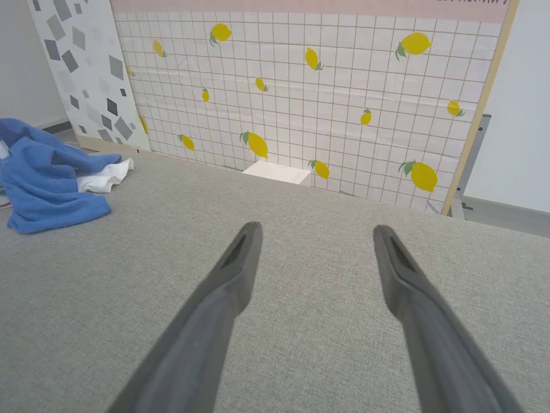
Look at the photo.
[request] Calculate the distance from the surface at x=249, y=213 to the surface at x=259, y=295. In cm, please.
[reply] 14.4 centimetres.
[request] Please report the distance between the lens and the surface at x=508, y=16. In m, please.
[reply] 0.562 metres.
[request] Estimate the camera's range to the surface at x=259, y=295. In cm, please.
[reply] 27.8 centimetres.
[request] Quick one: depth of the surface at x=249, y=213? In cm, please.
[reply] 39.9 centimetres.
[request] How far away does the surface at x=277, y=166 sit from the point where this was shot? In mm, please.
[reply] 1054 millimetres.
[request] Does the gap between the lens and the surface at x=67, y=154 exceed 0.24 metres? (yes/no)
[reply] Yes.
